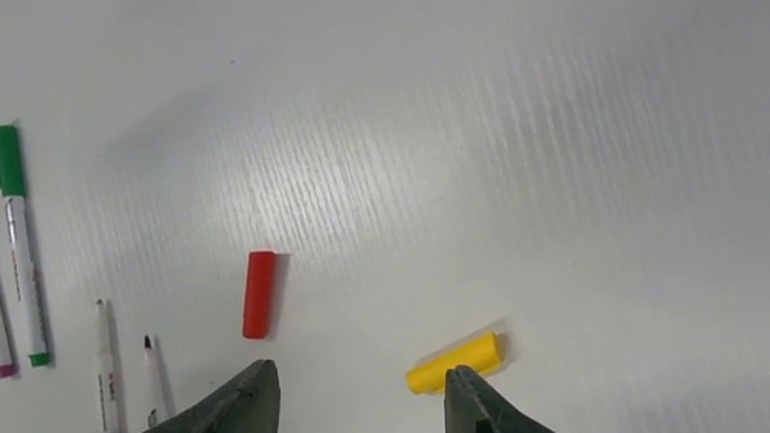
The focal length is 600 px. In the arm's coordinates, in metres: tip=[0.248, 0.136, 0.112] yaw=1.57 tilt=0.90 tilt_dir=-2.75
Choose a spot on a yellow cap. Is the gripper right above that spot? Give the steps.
Yellow cap: at (481, 354)
Spot straight below the gripper: (489, 329)
Gap right in the image ~ -0.001 m
Gap up in the image ~ -0.010 m
Image right, in the arm's axes = (cos(yaw), sin(yaw)) = (cos(1.57), sin(1.57)) = (0.001, 1.000)
Image up, in the arm's axes = (-sin(yaw), cos(yaw)) = (-1.000, 0.001)
Move = gap right * image right + gap up * image up = -0.001 * (0.001, 1.000) + (-0.010) * (-1.000, 0.001) = (0.010, -0.001) m
Target = tip + move = (0.248, 0.136) + (0.010, -0.001) = (0.258, 0.135) m
Distance to move = sqrt(0.010**2 + (-0.001)**2) = 0.010 m
Lined up (within 0.02 m)? 0.010 < 0.02, so yes
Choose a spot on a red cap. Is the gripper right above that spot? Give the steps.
Red cap: at (259, 281)
Spot straight below the gripper: (489, 329)
Gap right in the image ~ -0.105 m
Gap up in the image ~ 0.017 m
Image right, in the arm's axes = (cos(yaw), sin(yaw)) = (cos(1.57), sin(1.57)) = (0.001, 1.000)
Image up, in the arm's axes = (-sin(yaw), cos(yaw)) = (-1.000, 0.001)
Move = gap right * image right + gap up * image up = -0.105 * (0.001, 1.000) + 0.017 * (-1.000, 0.001) = (-0.017, -0.105) m
Target = tip + move = (0.248, 0.136) + (-0.017, -0.105) = (0.231, 0.031) m
Distance to move = sqrt((-0.017)**2 + (-0.105)**2) = 0.106 m
Lined up (within 0.02 m)? 0.106 >= 0.02, so no
